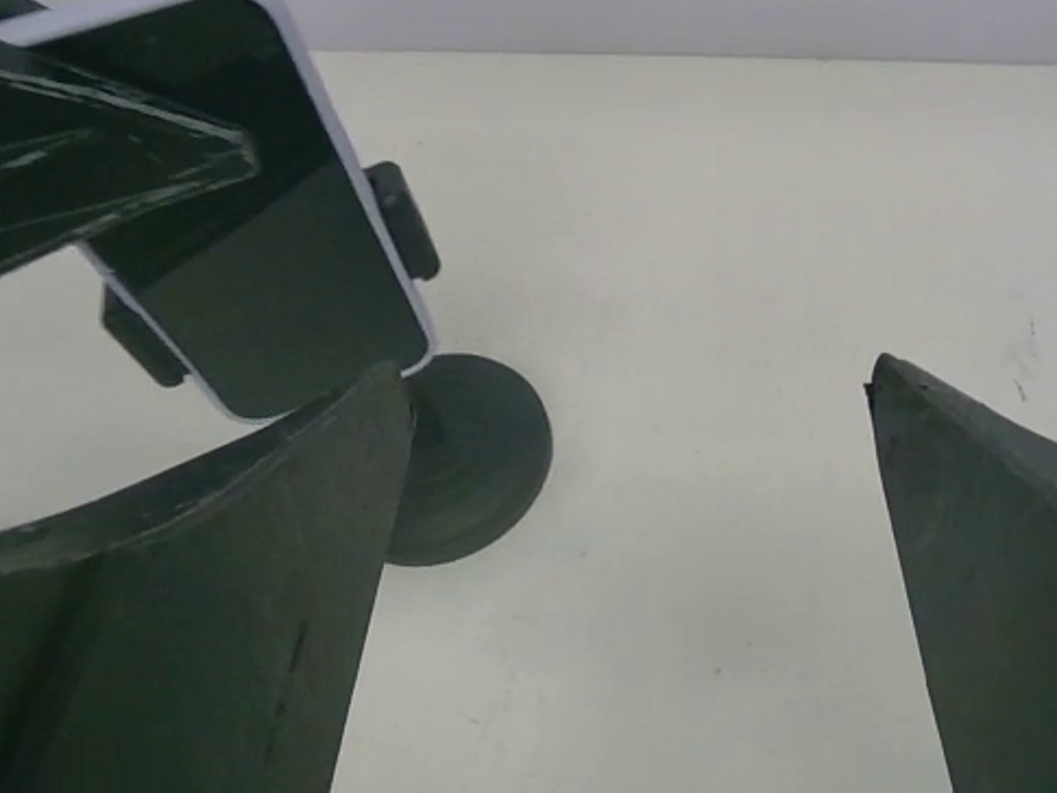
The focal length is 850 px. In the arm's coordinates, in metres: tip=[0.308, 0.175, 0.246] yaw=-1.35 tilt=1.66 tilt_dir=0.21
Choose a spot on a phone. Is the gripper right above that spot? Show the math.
Phone: pixel (271, 279)
Spot straight below the gripper: (722, 765)
Error right in the picture ≈ -0.121 m
Error up in the picture ≈ 0.090 m
Picture right, in the arm's axes = (cos(yaw), sin(yaw)) = (cos(-1.35), sin(-1.35)) = (0.219, -0.976)
Picture up, in the arm's axes = (-sin(yaw), cos(yaw)) = (0.976, 0.219)
Move = error right · picture right + error up · picture up = -0.121 · (0.219, -0.976) + 0.090 · (0.976, 0.219) = (0.061, 0.138) m
Goal = tip + move = (0.308, 0.175) + (0.061, 0.138) = (0.369, 0.313) m
Length of the move = √(0.061² + 0.138²) = 0.151 m
Lined up (within 0.02 m)? 0.151 ≥ 0.02, so no
